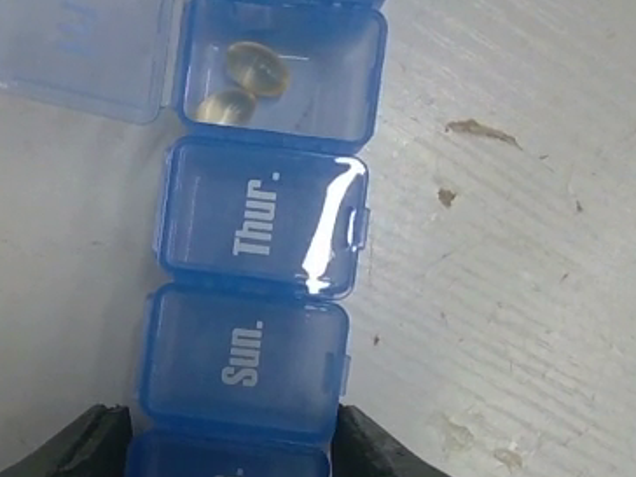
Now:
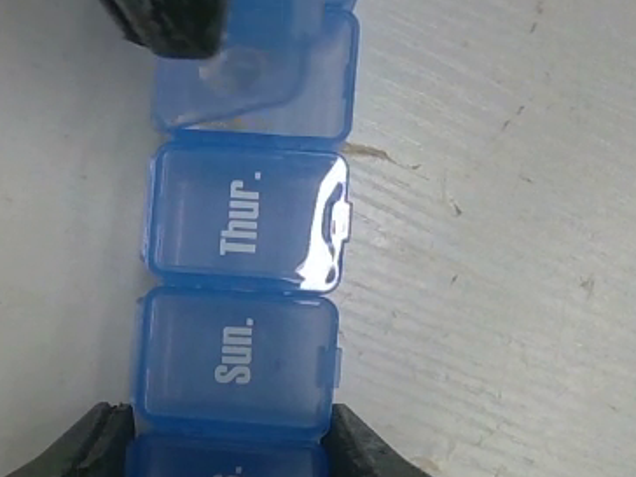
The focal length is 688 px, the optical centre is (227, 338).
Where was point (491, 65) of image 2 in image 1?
[635, 61]
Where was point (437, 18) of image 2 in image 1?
[587, 4]
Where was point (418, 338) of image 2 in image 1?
[520, 331]
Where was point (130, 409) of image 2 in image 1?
on the gripper
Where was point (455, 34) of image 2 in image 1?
[602, 23]
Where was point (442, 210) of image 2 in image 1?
[563, 205]
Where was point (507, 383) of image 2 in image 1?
[602, 387]
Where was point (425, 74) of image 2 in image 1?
[566, 61]
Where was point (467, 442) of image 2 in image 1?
[554, 441]
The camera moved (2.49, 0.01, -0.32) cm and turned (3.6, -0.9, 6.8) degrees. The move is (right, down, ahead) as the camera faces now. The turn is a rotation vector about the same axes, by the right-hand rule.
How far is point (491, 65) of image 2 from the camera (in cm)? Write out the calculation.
Match in image 1: (635, 61)
Lens distortion: small
With the camera's turn undone = (635, 61) rotated by (-3.6, 0.9, -6.8) degrees = (607, 62)
Shift in x = 607 - 491 = 116 px
Pixels from centre = 607 - 227 = 380 px
Depth = (focal length * move right - pixels from centre * move ahead) / shift = (688 * 2.49 - 380 * (-0.32)) / 116 = (1713.12 - (-121.6)) / 116 = 1834.72 / 116 = 15.8 cm
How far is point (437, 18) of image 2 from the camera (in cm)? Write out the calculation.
Match in image 1: (587, 4)
Lens distortion: small
With the camera's turn undone = (587, 4) rotated by (-3.6, 0.9, -6.8) degrees = (551, 14)
Shift in x = 551 - 437 = 114 px
Pixels from centre = 551 - 227 = 324 px
Depth = (focal length * move right - pixels from centre * move ahead) / shift = (688 * 2.49 - 324 * (-0.32)) / 114 = (1713.12 - (-103.68)) / 114 = 1816.8 / 114 = 15.9 cm
